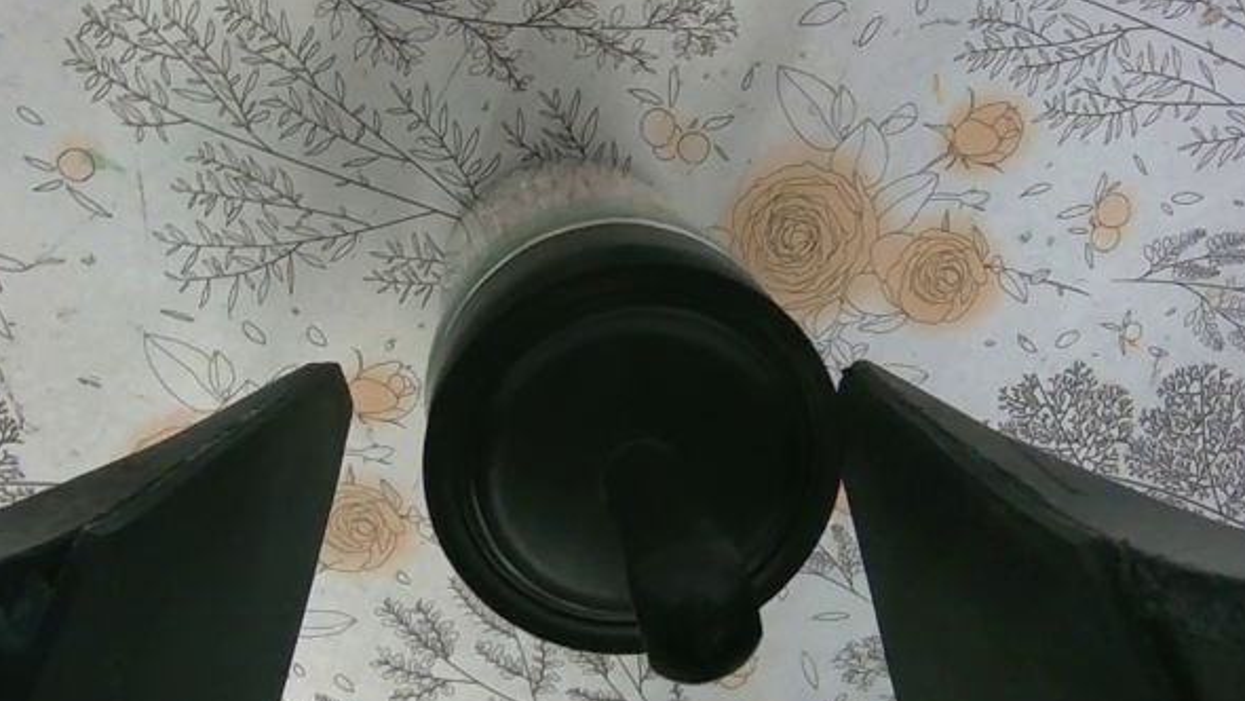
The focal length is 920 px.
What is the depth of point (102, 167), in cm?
21.7
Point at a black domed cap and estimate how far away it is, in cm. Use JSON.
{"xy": [623, 353], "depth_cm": 12.6}
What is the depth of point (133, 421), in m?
0.232
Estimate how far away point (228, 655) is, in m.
0.103
